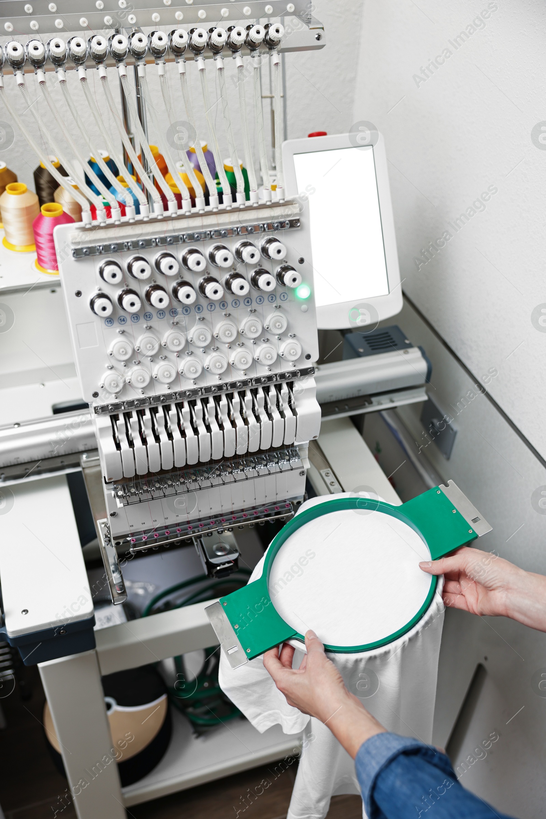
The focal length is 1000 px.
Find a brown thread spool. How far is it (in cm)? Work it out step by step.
Location: (46, 181)
Endpoints: (40, 205), (53, 156)
Span in pixels = √((53 − 40)² + (205 − 156)²) = 51 px
Physical span ≈ 7.8 cm
Depth = focal length × physical span / span in pixels = 1000 × 7.8 / 51 = 152.9 cm
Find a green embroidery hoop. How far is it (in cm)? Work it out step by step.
Location: (255, 601)
Endpoints: (218, 635), (468, 503)
Span in pixels = √((468 − 218)² + (635 − 503)²) = 283 px
Physical span ≈ 35.2 cm
Depth = focal length × physical span / span in pixels = 1000 × 35.2 / 283 = 124.4 cm
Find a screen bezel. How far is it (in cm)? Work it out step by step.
Location: (387, 227)
Endpoints: (327, 137), (376, 325)
Span in pixels = √((376 − 327)² + (325 − 137)²) = 194 px
Physical span ≈ 30.2 cm
Depth = focal length × physical span / span in pixels = 1000 × 30.2 / 194 = 155.7 cm
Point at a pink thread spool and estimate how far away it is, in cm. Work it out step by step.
Location: (46, 236)
Endpoints: (43, 272), (52, 202)
Span in pixels = √((52 − 43)² + (272 − 202)²) = 71 px
Physical span ≈ 10.3 cm
Depth = focal length × physical span / span in pixels = 1000 × 10.3 / 71 = 145.1 cm
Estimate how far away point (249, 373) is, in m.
1.288
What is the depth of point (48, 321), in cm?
150.6
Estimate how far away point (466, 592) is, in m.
1.295
